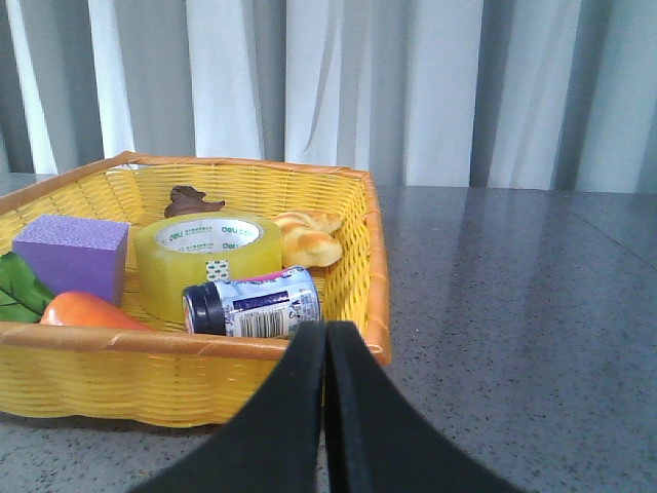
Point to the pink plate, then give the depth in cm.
no pink plate in view
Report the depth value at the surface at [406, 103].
74.6 cm
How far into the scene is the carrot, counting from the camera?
29.0 cm
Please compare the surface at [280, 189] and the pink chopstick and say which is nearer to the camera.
not in the image
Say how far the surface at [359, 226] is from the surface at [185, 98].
43.2 cm
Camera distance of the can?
30.7 cm
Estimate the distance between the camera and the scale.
can't see any scale
